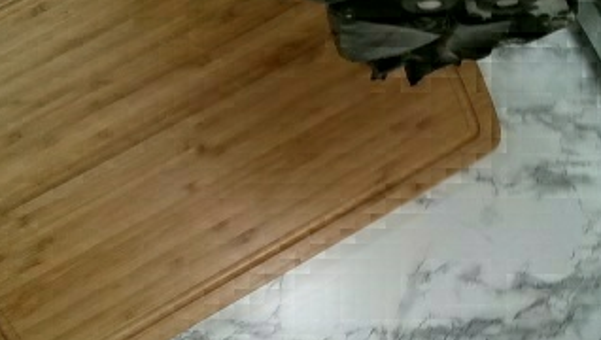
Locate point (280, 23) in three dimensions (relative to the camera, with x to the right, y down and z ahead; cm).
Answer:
(-1.5, -11.3, 45.0)

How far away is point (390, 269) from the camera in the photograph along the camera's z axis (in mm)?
442

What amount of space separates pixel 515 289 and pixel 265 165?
0.694ft

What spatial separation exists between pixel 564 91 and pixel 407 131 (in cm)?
13.6

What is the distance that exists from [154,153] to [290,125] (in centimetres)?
10.3

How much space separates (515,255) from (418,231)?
0.249ft

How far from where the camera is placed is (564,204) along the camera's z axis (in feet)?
1.494

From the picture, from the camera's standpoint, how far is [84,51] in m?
0.442

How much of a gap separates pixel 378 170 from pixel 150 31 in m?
0.204

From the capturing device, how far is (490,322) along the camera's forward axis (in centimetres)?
44.0

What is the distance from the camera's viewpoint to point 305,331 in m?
0.433

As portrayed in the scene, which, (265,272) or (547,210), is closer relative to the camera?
(265,272)

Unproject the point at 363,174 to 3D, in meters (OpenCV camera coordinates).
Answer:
(0.047, 0.004, 0.435)

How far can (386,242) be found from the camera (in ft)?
1.457

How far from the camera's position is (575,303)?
0.445 m

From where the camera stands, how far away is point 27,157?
429 mm

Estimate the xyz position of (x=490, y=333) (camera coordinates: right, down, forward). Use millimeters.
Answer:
(143, 123, 439)

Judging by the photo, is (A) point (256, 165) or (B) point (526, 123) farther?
(B) point (526, 123)

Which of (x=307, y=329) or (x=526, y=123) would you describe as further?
(x=526, y=123)

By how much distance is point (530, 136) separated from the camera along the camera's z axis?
46.2cm

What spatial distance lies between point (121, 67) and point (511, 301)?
344mm
